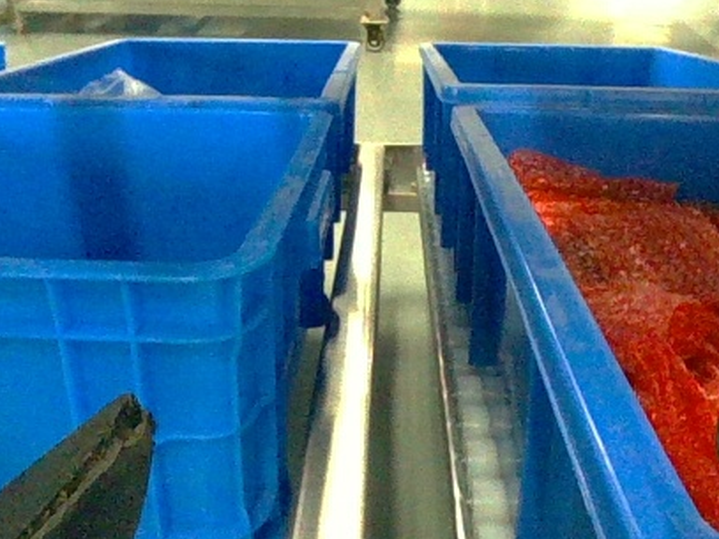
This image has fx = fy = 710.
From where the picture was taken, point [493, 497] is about 40.6 cm away.
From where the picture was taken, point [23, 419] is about 29.3 cm away.
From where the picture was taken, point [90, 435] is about 9.0 cm away.
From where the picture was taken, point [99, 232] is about 60.6 cm away.
